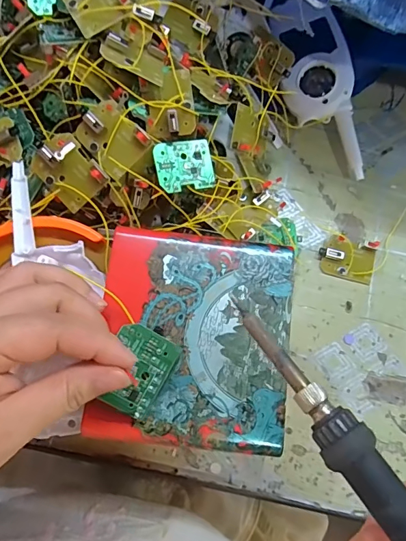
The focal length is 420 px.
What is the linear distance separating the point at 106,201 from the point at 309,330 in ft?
0.60

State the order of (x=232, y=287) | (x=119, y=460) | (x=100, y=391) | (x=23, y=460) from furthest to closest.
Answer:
(x=23, y=460), (x=119, y=460), (x=232, y=287), (x=100, y=391)

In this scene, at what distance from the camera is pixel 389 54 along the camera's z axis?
13.37 inches

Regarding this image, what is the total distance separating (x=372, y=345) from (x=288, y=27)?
10.77 inches

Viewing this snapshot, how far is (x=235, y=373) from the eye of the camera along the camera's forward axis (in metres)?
0.23

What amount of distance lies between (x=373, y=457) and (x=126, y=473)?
0.27 metres

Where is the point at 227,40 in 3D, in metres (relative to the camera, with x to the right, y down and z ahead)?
(0.021, -0.196, 0.355)

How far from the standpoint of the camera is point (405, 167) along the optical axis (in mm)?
363

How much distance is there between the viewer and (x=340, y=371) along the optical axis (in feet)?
1.05

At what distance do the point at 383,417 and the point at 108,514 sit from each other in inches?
8.48

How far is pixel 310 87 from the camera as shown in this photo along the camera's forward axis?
13.81 inches

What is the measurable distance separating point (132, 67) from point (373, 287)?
24.1 cm

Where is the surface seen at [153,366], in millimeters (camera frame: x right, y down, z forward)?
(-26, 51, 219)

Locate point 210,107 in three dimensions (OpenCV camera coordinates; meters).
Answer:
(0.005, -0.114, 0.291)

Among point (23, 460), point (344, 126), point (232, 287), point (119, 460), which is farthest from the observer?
point (23, 460)

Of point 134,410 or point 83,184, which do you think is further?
point 83,184

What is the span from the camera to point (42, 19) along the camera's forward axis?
0.28m

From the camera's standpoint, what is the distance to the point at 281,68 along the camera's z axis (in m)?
0.34

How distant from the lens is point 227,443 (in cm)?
21.8

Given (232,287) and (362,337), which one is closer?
(232,287)

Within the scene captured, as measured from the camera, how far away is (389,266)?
34.0cm

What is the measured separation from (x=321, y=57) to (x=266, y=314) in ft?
0.76

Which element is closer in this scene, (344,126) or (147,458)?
(147,458)
